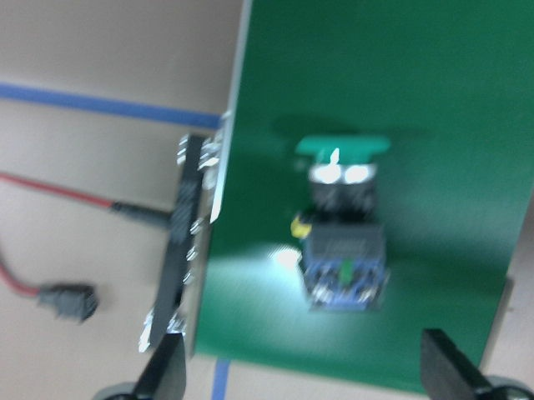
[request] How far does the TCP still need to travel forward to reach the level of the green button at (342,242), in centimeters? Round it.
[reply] Looks like 2 centimeters.
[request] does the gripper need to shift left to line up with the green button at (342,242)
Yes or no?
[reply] no
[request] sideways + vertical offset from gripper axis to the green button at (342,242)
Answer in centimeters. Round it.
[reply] It's 2 centimeters right and 4 centimeters up in the gripper's frame.
